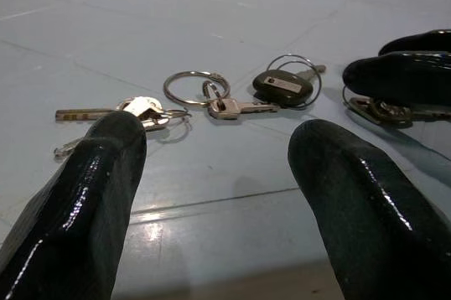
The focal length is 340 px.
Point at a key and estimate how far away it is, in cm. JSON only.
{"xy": [234, 107], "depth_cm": 19.8}
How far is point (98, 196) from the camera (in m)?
0.07
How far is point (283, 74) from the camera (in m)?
0.22
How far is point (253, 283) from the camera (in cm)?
11.5
